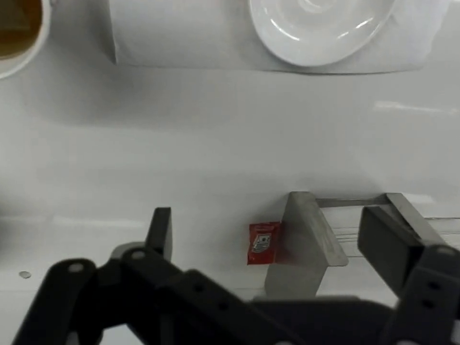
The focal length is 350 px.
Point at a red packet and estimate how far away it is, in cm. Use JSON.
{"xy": [264, 231], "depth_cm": 42.9}
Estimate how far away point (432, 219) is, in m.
0.438
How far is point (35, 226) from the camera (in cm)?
40.0
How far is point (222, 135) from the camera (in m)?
0.351
